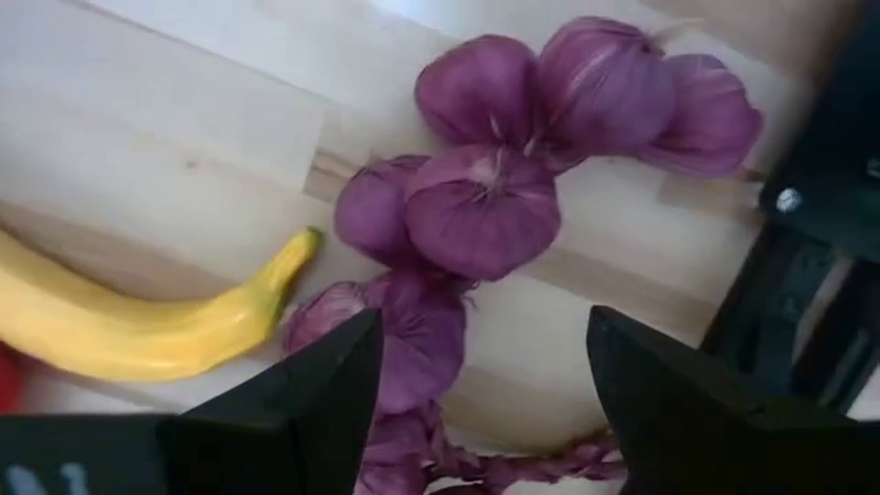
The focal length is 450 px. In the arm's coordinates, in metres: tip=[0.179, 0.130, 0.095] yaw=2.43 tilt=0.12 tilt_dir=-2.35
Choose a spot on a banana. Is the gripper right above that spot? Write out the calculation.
Banana: pixel (125, 323)
Going straight down, the gripper lands at: (474, 280)
Offset right in the image ≈ -0.149 m
Offset up in the image ≈ -0.033 m
Image right, in the arm's axes = (cos(yaw), sin(yaw)) = (cos(2.43), sin(2.43)) = (-0.757, 0.653)
Image up, in the arm's axes = (-sin(yaw), cos(yaw)) = (-0.653, -0.757)
Move = offset right × image right + offset up × image up = -0.149 × (-0.757, 0.653) + (-0.033) × (-0.653, -0.757) = (0.134, -0.072) m
Target = tip + move = (0.179, 0.130) + (0.134, -0.072) = (0.313, 0.058) m
Distance to move = √(0.134² + (-0.072)²) = 0.152 m
Lined up (within 0.02 m)? 0.152 ≥ 0.02, so no
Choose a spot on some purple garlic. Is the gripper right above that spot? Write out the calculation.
Purple garlic: pixel (481, 206)
Going straight down, the gripper lands at: (474, 280)
Offset right in the image ≈ 0.002 m
Offset up in the image ≈ 0.024 m
Image right, in the arm's axes = (cos(yaw), sin(yaw)) = (cos(2.43), sin(2.43)) = (-0.757, 0.653)
Image up, in the arm's axes = (-sin(yaw), cos(yaw)) = (-0.653, -0.757)
Move = offset right × image right + offset up × image up = 0.002 × (-0.757, 0.653) + 0.024 × (-0.653, -0.757) = (-0.017, -0.017) m
Target = tip + move = (0.179, 0.130) + (-0.017, -0.017) = (0.162, 0.113) m
Distance to move = √((-0.017)² + (-0.017)²) = 0.024 m
Lined up (within 0.02 m)? 0.024 ≥ 0.02, so no
